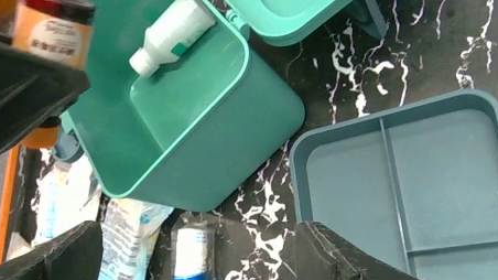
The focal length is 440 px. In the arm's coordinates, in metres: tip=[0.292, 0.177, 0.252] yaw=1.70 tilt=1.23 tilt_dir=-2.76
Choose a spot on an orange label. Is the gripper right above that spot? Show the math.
Orange label: pixel (55, 39)
Spot straight below the gripper: (372, 267)
Error right in the image: about -0.114 m
Error up in the image: about 0.124 m
Image right, in the arm's axes = (cos(yaw), sin(yaw)) = (cos(1.70), sin(1.70)) = (-0.129, 0.992)
Image up, in the arm's axes = (-sin(yaw), cos(yaw)) = (-0.992, -0.129)
Move = error right * image right + error up * image up = -0.114 * (-0.129, 0.992) + 0.124 * (-0.992, -0.129) = (-0.108, -0.129) m
Goal = tip + move = (0.292, 0.177) + (-0.108, -0.129) = (0.184, 0.048) m
Distance to move = sqrt((-0.108)^2 + (-0.129)^2) = 0.168 m
Lined up (within 0.02 m)? 0.168 >= 0.02, so no
